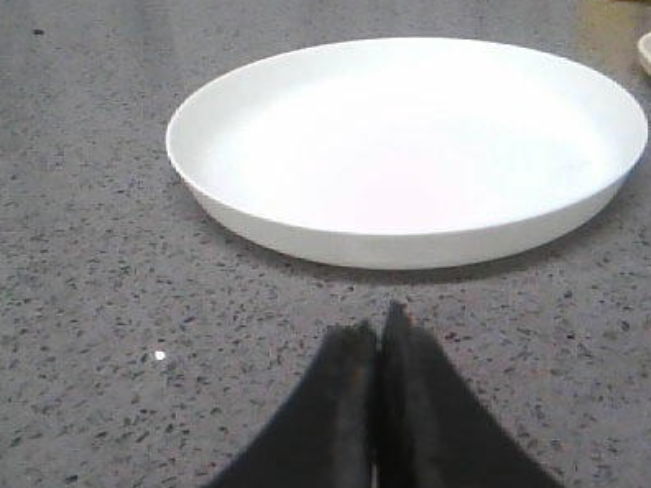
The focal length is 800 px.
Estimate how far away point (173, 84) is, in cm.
42.3
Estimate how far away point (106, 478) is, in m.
0.187
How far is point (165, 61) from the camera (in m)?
0.457
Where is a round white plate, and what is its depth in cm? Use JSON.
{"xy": [378, 151], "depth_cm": 33.7}
